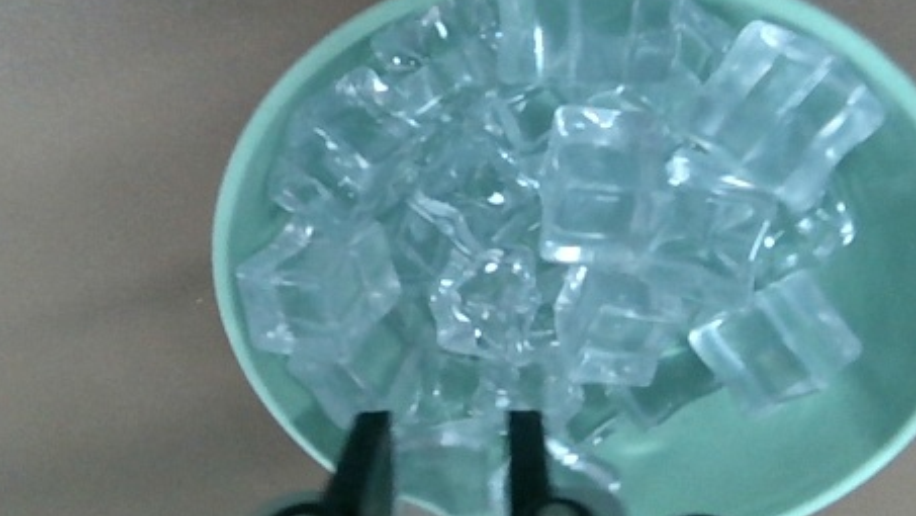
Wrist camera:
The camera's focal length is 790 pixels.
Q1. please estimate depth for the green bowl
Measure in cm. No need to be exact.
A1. 14

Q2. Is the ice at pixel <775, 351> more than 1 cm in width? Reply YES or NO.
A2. YES

